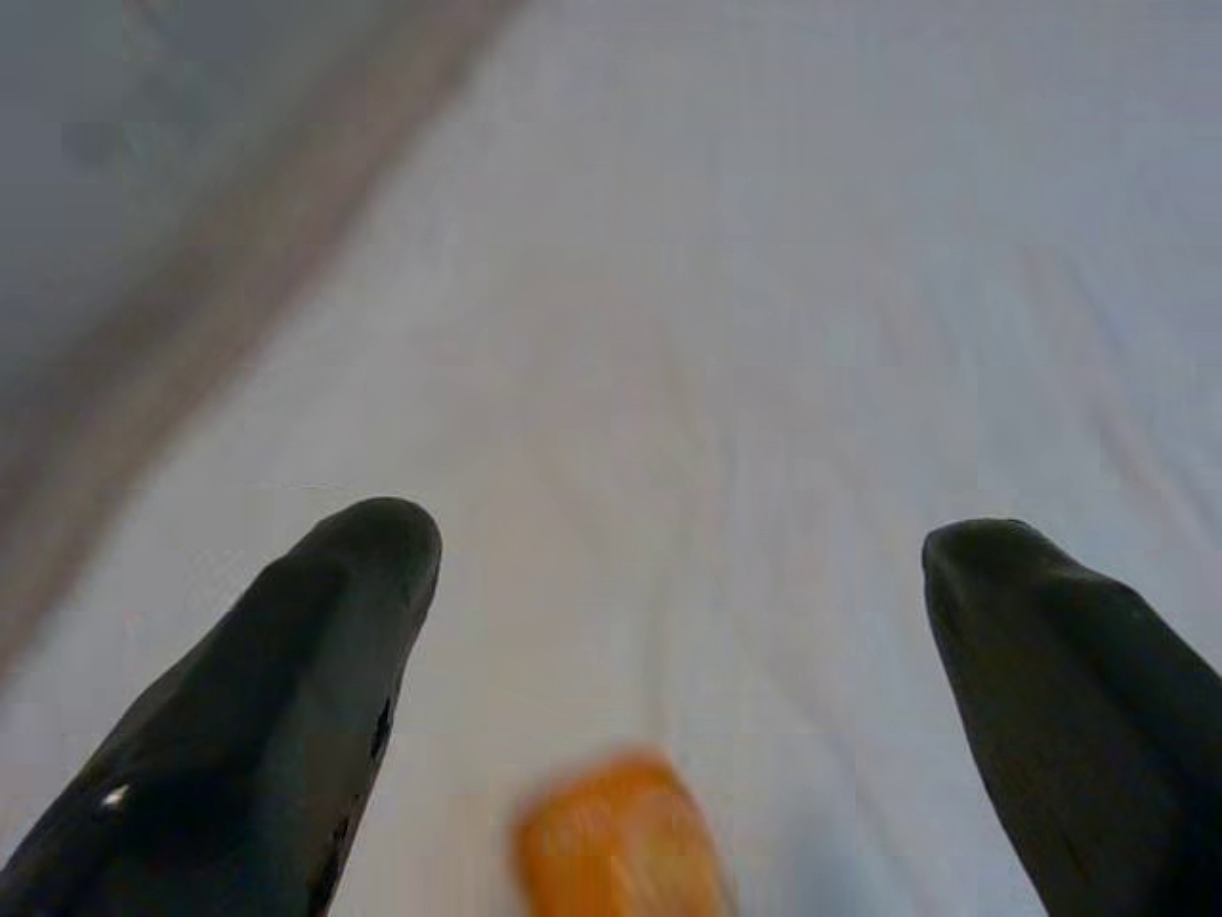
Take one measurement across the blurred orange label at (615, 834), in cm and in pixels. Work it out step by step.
Actual size ≈ 6.5 cm
Endpoints: (512, 834), (709, 834)
Size in pixels = 709 − 512 = 197 px
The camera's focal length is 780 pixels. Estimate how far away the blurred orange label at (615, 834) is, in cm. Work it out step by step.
Distance from the camera = focal length × actual size ÷ size in pixels = 780 × 6.5 ÷ 197 = 25.7 cm
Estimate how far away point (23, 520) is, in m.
0.325
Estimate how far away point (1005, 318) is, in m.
0.391
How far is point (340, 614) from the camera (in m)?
0.072
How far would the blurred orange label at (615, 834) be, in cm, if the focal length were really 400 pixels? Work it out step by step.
Distance from the camera = focal length × actual size ÷ size in pixels = 400 × 6.5 ÷ 197 = 13.2 cm
